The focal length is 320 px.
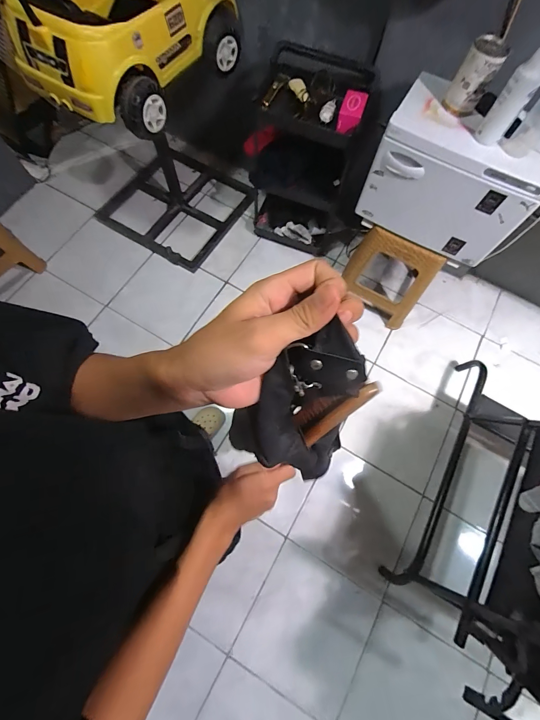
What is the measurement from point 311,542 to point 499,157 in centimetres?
135.1

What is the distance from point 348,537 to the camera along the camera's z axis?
128.1cm

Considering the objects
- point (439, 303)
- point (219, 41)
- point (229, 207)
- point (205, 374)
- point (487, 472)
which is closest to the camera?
point (205, 374)

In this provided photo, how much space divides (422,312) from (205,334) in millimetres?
1553

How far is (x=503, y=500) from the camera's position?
83.9 cm

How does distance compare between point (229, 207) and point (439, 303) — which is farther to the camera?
point (229, 207)

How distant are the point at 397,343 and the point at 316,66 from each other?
112.3 centimetres

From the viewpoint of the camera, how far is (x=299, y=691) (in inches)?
44.36

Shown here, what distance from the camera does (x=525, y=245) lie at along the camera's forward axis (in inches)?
50.40

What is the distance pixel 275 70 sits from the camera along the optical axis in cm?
108.6

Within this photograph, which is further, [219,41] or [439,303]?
[439,303]

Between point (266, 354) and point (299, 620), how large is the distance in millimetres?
1353

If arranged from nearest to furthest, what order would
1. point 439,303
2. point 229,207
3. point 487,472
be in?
point 487,472 → point 439,303 → point 229,207

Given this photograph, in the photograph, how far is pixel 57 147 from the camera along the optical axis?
1.762 meters

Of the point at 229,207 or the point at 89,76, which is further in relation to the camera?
the point at 229,207

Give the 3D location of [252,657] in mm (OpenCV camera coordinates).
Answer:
(-59, 1019, 1150)

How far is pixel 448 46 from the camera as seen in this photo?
0.946m

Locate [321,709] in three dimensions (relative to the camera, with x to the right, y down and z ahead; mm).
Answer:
(174, 1152, 1107)

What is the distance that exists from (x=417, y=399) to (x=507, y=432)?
0.323m

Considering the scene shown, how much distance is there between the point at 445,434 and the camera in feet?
4.429

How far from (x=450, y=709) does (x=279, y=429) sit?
4.737ft

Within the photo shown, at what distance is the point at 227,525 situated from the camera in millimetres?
420

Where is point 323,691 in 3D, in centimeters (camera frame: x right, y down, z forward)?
(18.3, 110.8, 112.2)
